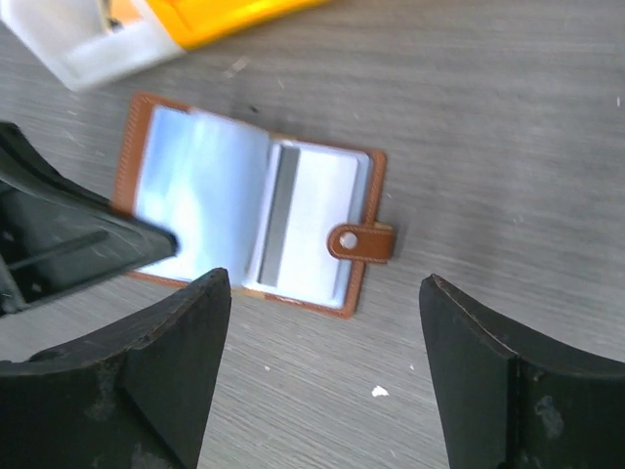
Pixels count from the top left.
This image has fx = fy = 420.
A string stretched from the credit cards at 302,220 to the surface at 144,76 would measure 20 centimetres.
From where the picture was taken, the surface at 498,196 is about 22 centimetres away.
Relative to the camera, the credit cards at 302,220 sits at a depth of 25 centimetres.
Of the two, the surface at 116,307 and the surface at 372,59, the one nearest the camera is the surface at 372,59.
